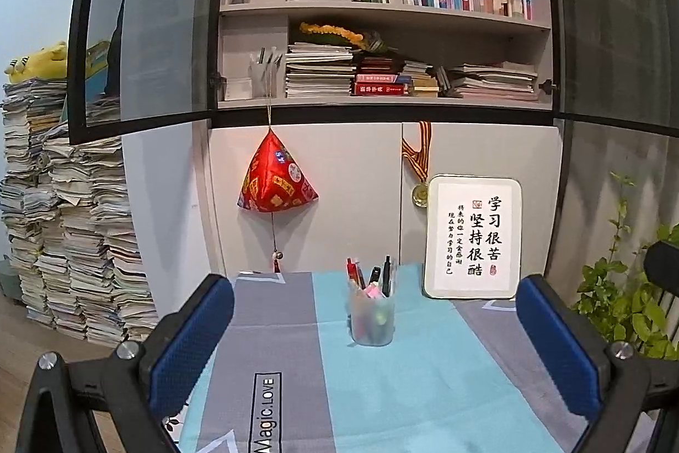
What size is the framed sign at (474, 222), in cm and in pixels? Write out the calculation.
Physical size ≈ 24.2 cm
Edges: (470, 299), (477, 176)
Size in the image = √((477 − 470)² + (299 − 176)²) = 123 px
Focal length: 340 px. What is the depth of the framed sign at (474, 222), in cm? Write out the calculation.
Distance = focal length × physical size ÷ size in the image = 340 × 24.2 ÷ 123 = 66.9 cm
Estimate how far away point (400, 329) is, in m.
0.528
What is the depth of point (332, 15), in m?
0.891
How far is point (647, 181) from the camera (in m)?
0.693
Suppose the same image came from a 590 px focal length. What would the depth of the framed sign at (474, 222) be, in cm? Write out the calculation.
Distance = focal length × physical size ÷ size in the image = 590 × 24.2 ÷ 123 = 116.1 cm
